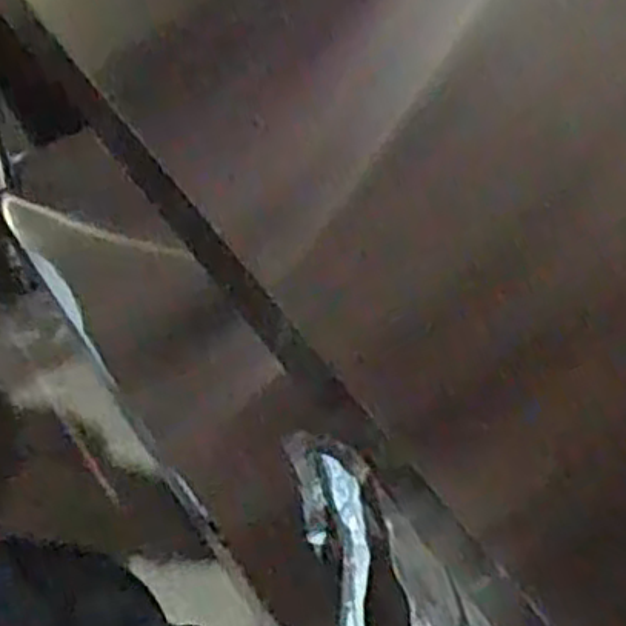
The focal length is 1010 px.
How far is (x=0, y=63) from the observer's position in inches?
32.21

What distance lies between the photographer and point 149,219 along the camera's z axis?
3.578ft

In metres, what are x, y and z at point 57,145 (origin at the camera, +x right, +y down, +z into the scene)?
(-0.234, -0.153, 0.904)

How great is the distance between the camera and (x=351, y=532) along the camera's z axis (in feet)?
1.28

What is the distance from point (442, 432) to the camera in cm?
82.9

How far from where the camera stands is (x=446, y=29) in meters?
1.43

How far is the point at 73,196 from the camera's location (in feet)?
3.23

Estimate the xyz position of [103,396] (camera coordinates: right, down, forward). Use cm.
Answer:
(-18.9, 7.4, 89.0)

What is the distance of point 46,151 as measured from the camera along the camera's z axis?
35.80 inches

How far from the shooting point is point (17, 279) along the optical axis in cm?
91.8

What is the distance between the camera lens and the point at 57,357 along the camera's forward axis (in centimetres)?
90.6
